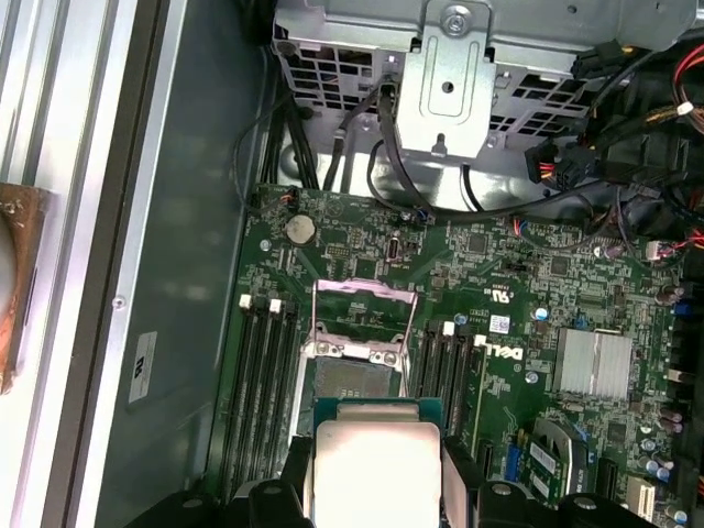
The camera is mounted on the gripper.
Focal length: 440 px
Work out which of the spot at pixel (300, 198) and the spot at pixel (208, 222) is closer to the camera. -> Of the spot at pixel (300, 198) and the spot at pixel (208, 222), nearest the camera position is the spot at pixel (208, 222).
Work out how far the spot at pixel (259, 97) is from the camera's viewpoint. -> The spot at pixel (259, 97) lies at roughly 0.304 m from the camera.
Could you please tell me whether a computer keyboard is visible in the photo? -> No, there is no computer keyboard in view.
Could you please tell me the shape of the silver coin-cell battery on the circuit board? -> Round, like a coin
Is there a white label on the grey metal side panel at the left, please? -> Yes, there is
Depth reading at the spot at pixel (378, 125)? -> The spot at pixel (378, 125) sits 0.323 m from the camera.
